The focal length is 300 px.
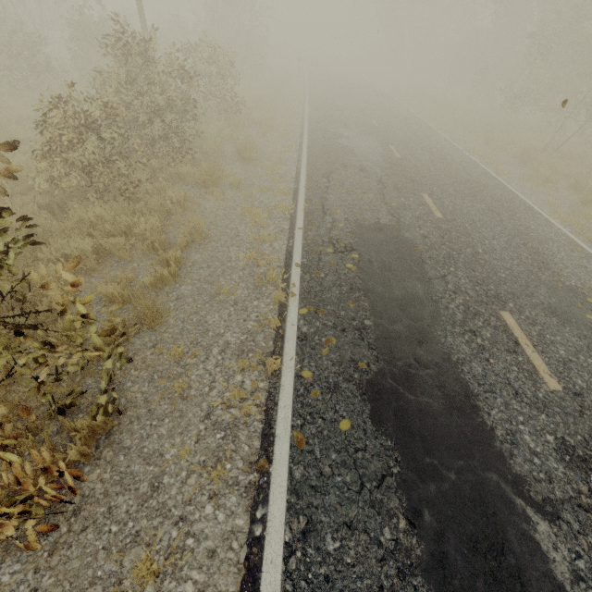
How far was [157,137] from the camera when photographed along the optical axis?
8.64 meters

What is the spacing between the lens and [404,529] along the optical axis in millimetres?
2760

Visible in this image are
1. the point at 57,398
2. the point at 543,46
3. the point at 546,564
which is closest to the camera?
the point at 546,564

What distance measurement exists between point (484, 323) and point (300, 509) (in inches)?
157

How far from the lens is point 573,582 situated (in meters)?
2.55

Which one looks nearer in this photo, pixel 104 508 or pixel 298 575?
pixel 298 575

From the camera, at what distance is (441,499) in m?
2.96

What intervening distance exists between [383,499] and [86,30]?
73.3 ft

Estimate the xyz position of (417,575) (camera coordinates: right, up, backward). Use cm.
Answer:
(104, -239, -253)

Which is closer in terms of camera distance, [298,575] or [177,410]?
[298,575]

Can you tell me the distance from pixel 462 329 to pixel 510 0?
26554mm

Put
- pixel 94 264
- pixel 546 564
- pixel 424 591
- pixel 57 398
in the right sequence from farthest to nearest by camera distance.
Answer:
pixel 94 264, pixel 57 398, pixel 546 564, pixel 424 591

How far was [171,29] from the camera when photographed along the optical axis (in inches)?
960

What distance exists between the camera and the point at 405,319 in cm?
481

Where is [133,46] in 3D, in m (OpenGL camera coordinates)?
(-4.43, 6.80, -8.07)

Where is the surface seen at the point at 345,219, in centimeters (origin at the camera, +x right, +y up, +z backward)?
(122, 188, -730)

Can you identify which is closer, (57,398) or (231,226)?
(57,398)

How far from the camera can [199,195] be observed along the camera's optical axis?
26.6 ft

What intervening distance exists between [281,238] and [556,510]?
5.90 m

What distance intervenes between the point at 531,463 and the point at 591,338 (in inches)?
118

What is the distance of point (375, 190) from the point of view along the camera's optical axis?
8.78m

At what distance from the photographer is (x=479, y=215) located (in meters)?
8.04

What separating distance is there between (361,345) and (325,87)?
27115 mm
